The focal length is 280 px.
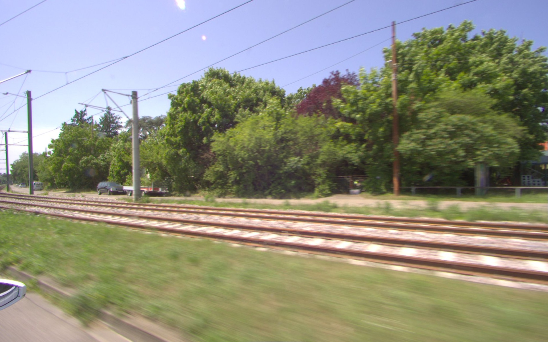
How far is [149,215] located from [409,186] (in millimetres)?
15896

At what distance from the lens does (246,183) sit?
73.4 feet

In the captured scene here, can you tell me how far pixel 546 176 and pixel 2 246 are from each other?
41.4m

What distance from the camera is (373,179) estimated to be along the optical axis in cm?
1814

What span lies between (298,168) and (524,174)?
35.4m

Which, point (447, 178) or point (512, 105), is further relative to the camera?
point (512, 105)

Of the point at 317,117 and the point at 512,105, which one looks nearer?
the point at 317,117

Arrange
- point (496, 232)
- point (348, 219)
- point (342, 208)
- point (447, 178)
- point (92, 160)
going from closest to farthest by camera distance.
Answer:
point (496, 232)
point (348, 219)
point (342, 208)
point (447, 178)
point (92, 160)

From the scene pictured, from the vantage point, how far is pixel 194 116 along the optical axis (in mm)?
24362

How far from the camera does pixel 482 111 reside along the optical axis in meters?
17.9

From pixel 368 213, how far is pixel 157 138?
26.2m

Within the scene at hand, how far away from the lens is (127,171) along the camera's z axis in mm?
35209

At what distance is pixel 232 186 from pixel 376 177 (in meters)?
11.1

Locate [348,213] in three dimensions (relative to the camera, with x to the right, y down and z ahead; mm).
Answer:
(2825, 1377, 10698)

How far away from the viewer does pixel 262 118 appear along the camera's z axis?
72.9 feet

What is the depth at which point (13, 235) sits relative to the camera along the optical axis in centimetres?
612

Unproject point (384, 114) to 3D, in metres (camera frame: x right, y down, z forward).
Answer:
(8.45, -4.58, 21.49)

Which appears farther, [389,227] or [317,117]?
[317,117]

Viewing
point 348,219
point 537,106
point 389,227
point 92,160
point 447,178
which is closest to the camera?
point 389,227

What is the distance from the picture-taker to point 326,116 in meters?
21.2

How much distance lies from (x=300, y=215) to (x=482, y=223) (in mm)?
5770

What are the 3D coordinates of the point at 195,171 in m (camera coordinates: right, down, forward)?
(-7.14, -0.42, 25.53)

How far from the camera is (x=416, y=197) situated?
16240 millimetres
